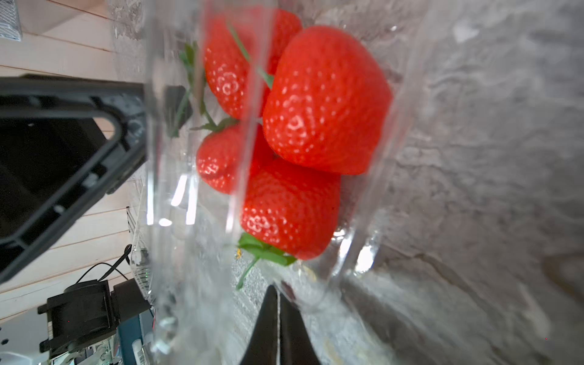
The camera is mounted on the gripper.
- Now determine: the point at (x=453, y=53) or the point at (x=370, y=250), which is farther from the camera?
A: the point at (x=370, y=250) B: the point at (x=453, y=53)
- A
- In terms of depth, which comes first from the camera: the point at (x=59, y=264) or the point at (x=363, y=253)?
A: the point at (x=59, y=264) B: the point at (x=363, y=253)
- B
- At what distance from the camera does the point at (x=472, y=241) appear?
A: 0.060 m B: 0.285 m C: 0.028 m D: 0.131 m
- A
- What depth does the camera see the point at (x=448, y=326) at?
A: 0.041 m B: 0.067 m
- B
- How far does the camera sit from the point at (x=451, y=307)?
A: 0.018 m B: 0.066 m C: 0.125 m D: 0.035 m
- B
- Find the real distance, not the image one, between the point at (x=472, y=241) and the point at (x=451, y=307).
- 0.022 m
